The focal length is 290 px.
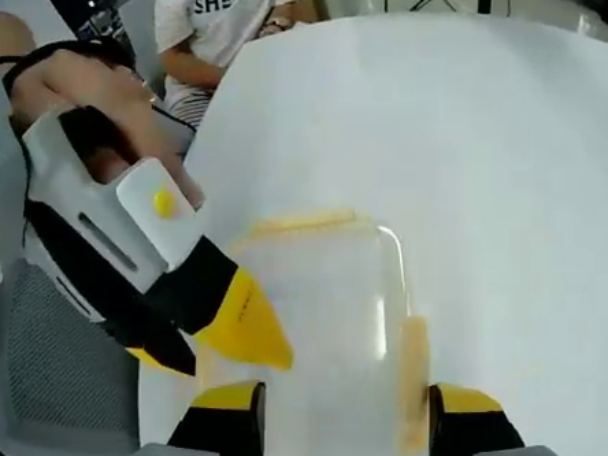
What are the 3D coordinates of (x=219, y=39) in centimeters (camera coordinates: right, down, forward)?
(-24.6, -52.5, 65.8)

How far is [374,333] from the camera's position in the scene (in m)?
0.19

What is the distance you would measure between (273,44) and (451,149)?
40.4cm

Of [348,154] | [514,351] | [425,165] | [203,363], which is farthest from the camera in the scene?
[348,154]

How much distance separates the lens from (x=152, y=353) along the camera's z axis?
0.13 m

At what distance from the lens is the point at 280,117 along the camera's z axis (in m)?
0.33

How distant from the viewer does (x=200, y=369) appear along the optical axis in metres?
0.21

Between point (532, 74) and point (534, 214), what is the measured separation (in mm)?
243

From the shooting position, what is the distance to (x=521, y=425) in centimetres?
11.9

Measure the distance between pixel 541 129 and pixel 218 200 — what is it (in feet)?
1.16

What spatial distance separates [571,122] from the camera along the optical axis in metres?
0.21

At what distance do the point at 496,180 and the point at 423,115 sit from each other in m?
0.10

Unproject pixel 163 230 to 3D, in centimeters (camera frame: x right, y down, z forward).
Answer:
(-3.6, 0.0, 6.8)

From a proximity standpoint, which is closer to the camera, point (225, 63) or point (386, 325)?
point (386, 325)

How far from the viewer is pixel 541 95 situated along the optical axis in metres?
0.24

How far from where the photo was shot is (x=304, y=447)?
0.16m

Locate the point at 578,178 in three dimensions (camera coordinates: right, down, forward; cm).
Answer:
(25.6, -5.8, 18.2)

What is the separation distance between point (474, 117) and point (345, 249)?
7.75 inches

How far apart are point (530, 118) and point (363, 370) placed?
1.000ft

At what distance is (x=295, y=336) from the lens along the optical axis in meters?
0.20

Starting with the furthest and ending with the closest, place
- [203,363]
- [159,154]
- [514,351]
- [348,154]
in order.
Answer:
[348,154]
[203,363]
[514,351]
[159,154]

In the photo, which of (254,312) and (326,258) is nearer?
(254,312)

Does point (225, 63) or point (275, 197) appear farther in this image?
point (225, 63)
